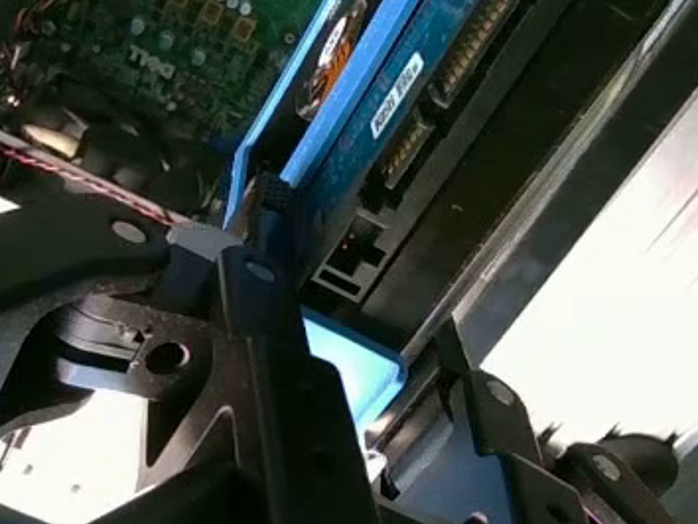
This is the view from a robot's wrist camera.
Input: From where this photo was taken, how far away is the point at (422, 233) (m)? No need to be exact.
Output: 0.13
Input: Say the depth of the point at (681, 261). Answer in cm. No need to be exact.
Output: 51
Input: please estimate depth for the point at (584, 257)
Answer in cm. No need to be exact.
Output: 51
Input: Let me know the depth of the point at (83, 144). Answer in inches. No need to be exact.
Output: 13
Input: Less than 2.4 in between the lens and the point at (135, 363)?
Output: No
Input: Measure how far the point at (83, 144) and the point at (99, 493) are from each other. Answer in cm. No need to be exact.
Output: 36
